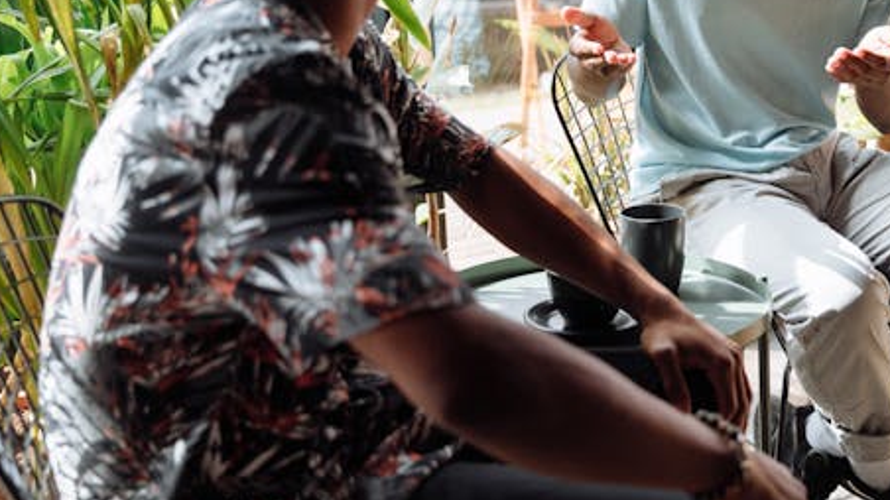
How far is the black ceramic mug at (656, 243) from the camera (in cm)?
160.3
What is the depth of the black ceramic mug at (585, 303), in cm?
148.5
